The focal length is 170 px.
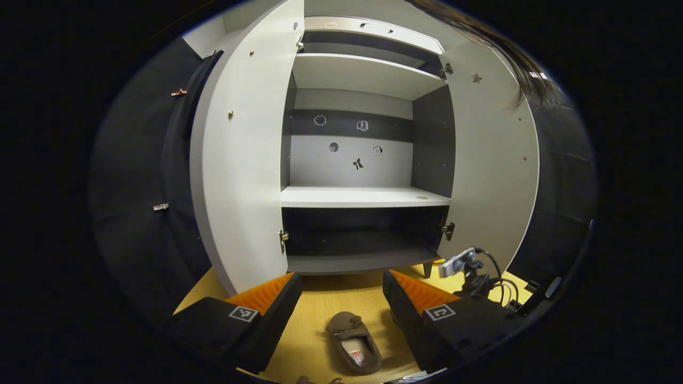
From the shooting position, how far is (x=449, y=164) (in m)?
0.431

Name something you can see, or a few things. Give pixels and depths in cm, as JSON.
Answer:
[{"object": "back panel", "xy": [352, 144], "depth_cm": 61.2}]

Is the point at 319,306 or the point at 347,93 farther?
the point at 347,93

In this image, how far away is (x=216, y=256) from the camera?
0.366 feet

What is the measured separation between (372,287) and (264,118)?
565 millimetres

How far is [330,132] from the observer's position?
1.948 feet

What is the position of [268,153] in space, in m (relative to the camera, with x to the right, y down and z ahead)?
(-0.121, -0.076, 0.259)

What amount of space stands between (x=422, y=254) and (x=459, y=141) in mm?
394

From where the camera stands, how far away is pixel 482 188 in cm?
30.6

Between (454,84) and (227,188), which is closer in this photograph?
(227,188)

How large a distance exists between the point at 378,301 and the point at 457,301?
426mm

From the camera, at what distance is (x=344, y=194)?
45.3cm

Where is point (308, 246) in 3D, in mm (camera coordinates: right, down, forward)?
(-97, 183, 494)

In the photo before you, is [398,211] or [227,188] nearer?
[227,188]

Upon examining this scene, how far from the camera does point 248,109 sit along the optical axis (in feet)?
0.507

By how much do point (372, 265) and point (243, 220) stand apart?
1.157ft

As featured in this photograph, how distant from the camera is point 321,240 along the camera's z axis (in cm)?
53.8

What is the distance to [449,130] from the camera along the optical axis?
1.351 ft
